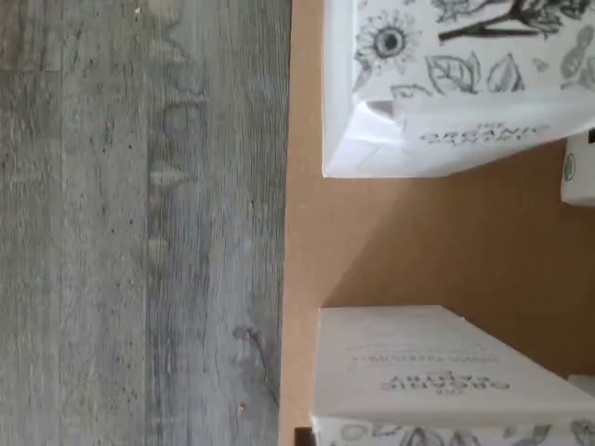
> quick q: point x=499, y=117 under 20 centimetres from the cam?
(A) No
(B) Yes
B
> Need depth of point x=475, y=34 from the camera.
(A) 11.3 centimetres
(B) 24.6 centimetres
A
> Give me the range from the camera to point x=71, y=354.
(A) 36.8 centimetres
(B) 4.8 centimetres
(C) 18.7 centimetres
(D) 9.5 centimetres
A
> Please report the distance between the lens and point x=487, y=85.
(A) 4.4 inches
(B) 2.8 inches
A
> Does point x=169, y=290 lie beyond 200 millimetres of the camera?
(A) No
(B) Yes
B
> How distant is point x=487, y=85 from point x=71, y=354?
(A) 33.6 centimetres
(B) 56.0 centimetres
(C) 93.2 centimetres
A
